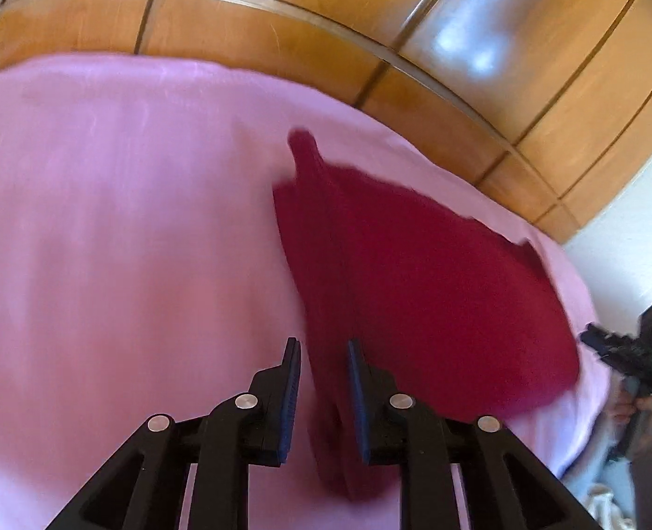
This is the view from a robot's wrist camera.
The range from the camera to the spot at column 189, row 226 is 16 cm.
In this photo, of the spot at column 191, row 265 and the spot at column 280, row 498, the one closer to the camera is the spot at column 280, row 498.
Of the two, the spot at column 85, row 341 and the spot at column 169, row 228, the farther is the spot at column 169, row 228.
